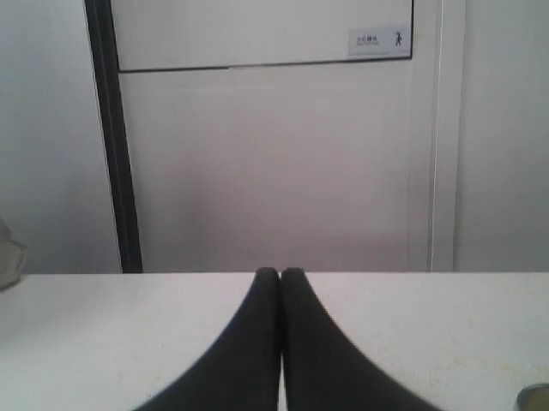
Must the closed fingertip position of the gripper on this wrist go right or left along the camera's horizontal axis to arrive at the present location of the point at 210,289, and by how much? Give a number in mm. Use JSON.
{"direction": "left", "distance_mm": 109}

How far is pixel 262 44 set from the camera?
40.36 inches

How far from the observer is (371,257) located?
1150 millimetres

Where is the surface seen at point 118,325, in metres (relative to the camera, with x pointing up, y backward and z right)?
(-0.203, -0.620, -0.225)

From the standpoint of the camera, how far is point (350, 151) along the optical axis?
108.1 cm

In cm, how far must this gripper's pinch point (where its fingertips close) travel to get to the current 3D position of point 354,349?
4.6

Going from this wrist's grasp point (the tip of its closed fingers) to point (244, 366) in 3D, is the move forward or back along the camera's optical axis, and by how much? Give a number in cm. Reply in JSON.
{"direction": "back", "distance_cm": 4.9}

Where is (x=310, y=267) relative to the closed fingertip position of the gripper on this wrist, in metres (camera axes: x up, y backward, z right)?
(-0.192, -1.045, 0.100)

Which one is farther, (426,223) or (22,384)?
(426,223)

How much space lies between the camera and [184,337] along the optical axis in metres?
0.574

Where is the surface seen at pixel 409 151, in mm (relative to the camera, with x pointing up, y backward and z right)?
(90, -1073, 345)

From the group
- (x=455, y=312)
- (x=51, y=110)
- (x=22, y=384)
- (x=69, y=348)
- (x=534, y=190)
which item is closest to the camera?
(x=22, y=384)

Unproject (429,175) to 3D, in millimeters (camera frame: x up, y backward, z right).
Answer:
(30, -1085, 399)

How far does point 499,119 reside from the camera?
1.035 meters

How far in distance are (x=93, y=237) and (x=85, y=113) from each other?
12.20 inches

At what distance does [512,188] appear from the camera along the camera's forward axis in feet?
3.529

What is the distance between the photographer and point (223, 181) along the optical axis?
3.669ft

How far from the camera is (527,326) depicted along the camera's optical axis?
1.824 ft

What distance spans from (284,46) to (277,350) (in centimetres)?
101.4

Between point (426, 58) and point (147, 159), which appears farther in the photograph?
point (147, 159)

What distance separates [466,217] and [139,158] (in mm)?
869

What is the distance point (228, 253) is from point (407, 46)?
0.698 m

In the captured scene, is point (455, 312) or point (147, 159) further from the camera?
point (147, 159)

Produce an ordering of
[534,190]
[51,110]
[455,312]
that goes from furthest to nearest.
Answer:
[534,190] > [51,110] > [455,312]

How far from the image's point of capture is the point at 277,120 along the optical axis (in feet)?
3.513

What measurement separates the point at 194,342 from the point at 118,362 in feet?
0.309

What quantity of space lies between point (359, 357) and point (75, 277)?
0.856 metres
